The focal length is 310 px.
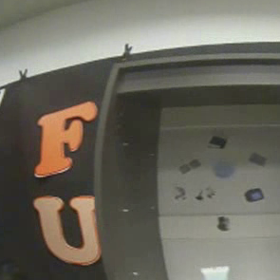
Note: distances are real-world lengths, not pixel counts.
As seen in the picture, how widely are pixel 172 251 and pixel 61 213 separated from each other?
0.542 m

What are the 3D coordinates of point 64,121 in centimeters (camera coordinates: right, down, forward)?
(-33.4, -10.1, 130.1)

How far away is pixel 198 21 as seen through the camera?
1801mm

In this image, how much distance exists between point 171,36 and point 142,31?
202mm

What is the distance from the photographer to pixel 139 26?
1904 millimetres

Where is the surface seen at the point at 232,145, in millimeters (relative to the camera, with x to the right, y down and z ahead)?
(264, 19, 857)

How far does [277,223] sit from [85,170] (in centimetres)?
73.7

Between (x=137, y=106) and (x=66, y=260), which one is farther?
(x=66, y=260)

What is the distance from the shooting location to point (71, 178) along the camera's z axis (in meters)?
1.206

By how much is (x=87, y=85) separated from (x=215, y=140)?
0.699 meters

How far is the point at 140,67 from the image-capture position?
2.208 feet

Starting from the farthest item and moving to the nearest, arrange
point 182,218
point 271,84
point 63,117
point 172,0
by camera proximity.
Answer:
point 172,0, point 63,117, point 182,218, point 271,84

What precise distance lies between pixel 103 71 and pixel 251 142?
76.8 centimetres

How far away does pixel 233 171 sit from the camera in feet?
2.758

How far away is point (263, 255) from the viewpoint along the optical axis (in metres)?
0.765

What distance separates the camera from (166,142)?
3.005 ft

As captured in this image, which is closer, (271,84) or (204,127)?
(271,84)

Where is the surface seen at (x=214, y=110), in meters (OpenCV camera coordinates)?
(0.214, -0.097, 0.894)

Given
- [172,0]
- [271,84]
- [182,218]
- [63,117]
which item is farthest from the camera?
[172,0]

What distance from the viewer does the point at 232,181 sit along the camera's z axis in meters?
0.835

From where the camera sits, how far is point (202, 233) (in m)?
0.830

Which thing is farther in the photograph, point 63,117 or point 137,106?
point 63,117

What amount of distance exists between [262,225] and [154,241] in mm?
308
